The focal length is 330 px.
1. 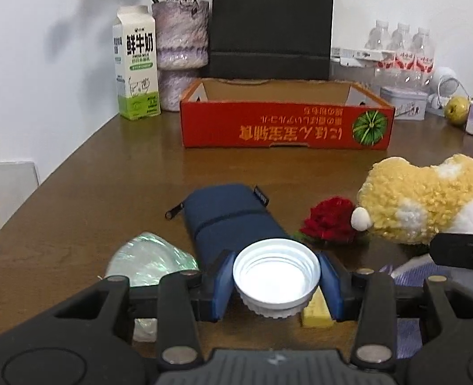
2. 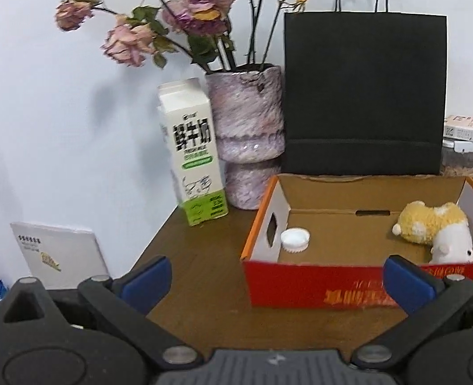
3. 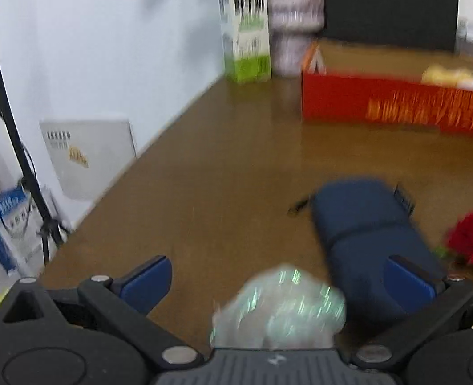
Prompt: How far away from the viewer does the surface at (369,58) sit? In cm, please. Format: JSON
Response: {"estimate_cm": 55.3}

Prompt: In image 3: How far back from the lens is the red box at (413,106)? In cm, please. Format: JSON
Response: {"estimate_cm": 37.3}

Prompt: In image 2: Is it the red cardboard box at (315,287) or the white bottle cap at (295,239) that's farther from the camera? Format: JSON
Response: {"estimate": "white bottle cap"}

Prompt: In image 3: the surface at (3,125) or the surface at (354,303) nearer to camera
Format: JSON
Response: {"estimate": "surface at (354,303)"}

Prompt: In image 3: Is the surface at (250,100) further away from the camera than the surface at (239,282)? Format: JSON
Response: {"estimate": true}

